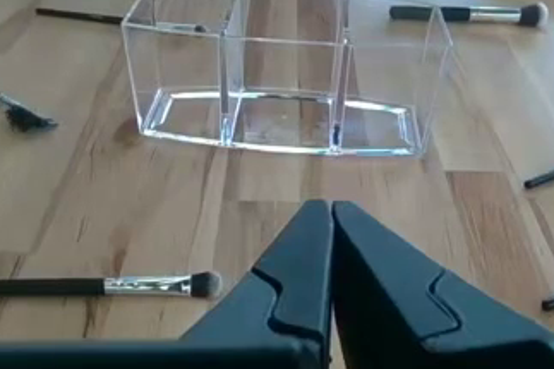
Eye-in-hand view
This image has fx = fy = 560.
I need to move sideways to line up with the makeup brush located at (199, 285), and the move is 5.1 centimetres left.
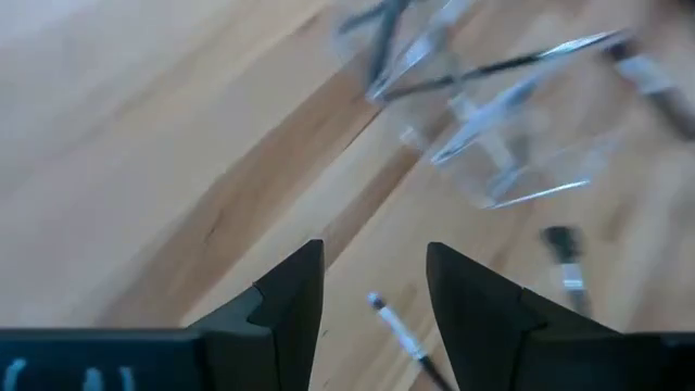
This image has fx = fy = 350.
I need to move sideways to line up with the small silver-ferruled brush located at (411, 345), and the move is 2.9 centimetres right.
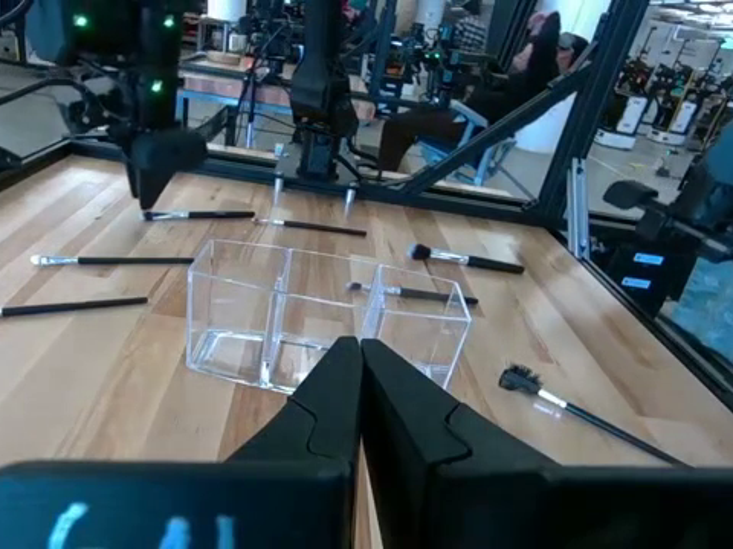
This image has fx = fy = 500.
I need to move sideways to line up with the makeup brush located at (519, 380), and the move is 14.5 centimetres right.
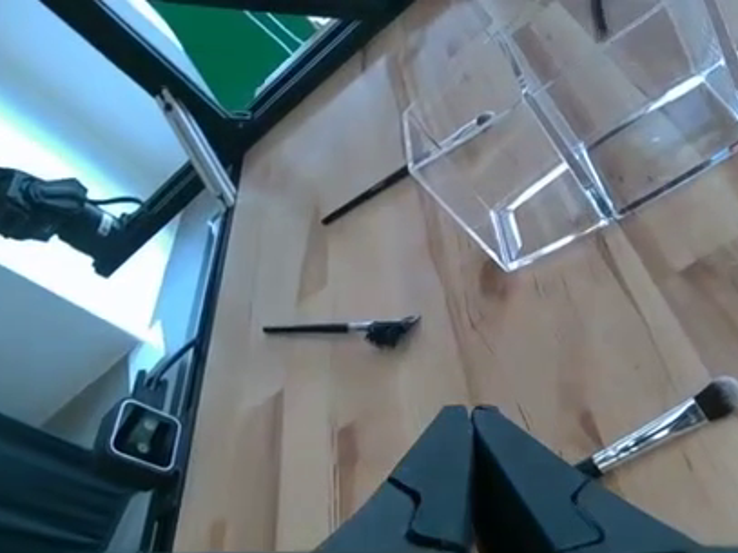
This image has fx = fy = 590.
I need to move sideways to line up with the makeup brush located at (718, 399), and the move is 8.8 centimetres right.
